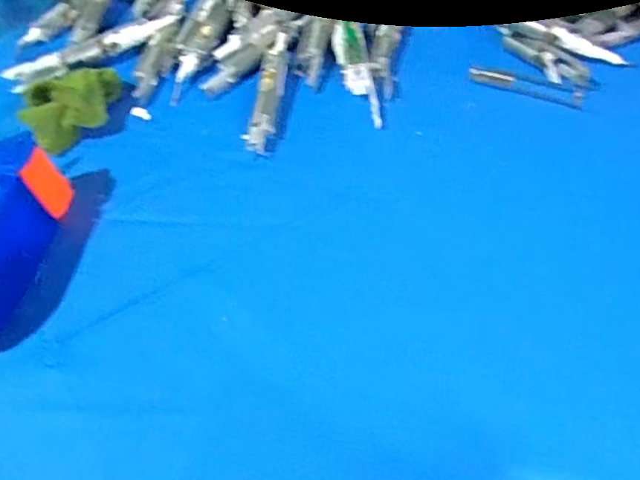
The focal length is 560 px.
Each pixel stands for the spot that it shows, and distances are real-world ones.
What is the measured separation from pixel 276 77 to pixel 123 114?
0.437 ft

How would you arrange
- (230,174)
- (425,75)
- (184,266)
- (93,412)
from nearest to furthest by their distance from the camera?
(93,412), (184,266), (230,174), (425,75)

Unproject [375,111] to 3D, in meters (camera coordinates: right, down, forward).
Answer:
(0.044, -0.104, 0.452)

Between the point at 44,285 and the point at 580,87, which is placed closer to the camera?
the point at 44,285

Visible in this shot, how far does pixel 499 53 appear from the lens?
0.481 metres

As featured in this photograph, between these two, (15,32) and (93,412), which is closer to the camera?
(93,412)

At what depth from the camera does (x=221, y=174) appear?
431 mm

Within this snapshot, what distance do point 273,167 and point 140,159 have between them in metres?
0.107

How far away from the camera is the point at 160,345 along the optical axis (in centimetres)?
36.5

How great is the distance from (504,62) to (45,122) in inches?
14.91

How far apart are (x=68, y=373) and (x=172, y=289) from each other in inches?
3.27

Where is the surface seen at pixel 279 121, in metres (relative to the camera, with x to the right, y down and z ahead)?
(-0.033, -0.097, 0.454)

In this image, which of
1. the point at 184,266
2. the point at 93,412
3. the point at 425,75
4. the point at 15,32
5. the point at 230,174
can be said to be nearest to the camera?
the point at 93,412

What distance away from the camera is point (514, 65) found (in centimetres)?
47.4

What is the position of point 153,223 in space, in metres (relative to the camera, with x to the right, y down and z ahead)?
(-0.122, -0.012, 0.406)

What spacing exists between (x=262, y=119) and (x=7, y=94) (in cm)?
23.3

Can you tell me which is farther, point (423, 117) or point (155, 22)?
point (155, 22)

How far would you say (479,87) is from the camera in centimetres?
47.2

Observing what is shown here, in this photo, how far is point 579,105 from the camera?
460 mm

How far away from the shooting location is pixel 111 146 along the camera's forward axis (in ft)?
1.470

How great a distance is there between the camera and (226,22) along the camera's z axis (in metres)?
0.511

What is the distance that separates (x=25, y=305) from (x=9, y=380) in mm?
59

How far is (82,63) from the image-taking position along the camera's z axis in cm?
49.1
